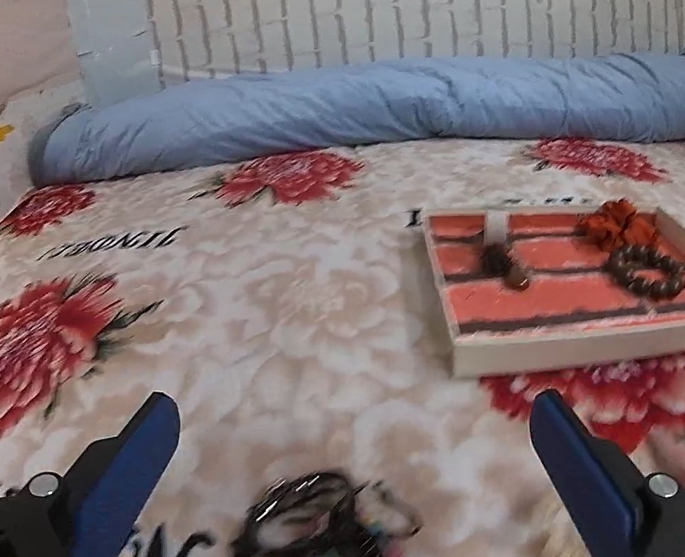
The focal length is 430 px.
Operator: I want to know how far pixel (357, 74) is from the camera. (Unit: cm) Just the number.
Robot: 86.0
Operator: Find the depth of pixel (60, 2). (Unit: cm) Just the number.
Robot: 87.2
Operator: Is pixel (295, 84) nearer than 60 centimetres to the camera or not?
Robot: No
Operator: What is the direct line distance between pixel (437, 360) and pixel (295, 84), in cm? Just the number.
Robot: 74.5
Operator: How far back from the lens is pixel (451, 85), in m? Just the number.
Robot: 0.818
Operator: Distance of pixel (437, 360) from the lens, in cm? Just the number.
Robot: 32.2
